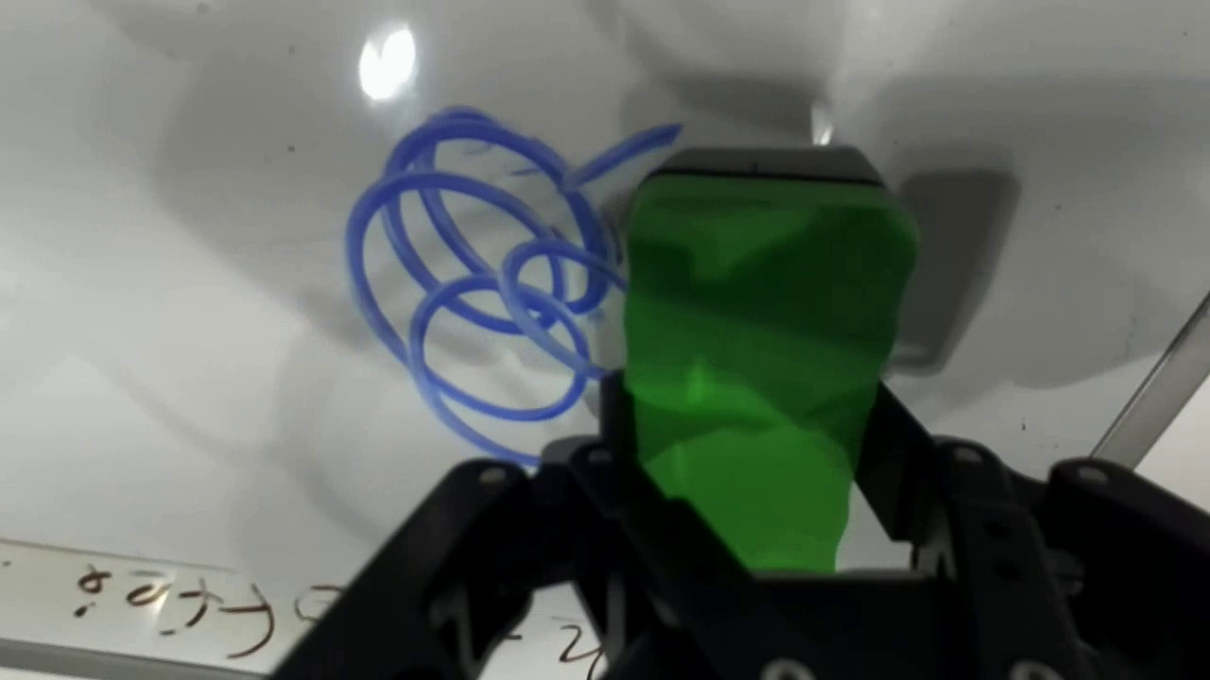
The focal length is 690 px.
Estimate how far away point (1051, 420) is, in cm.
17.6
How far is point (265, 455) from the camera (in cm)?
18.8
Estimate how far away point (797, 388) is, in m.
0.146
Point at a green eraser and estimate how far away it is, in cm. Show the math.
Location: (770, 284)
Endpoints: (627, 357), (886, 362)
Size in the image = sqrt((886 - 627)^2 + (362 - 357)^2) = 259 px
Physical size ≈ 5.3 cm
Depth = focal length * physical size / size in the image = 690 * 5.3 / 259 = 14.1 cm
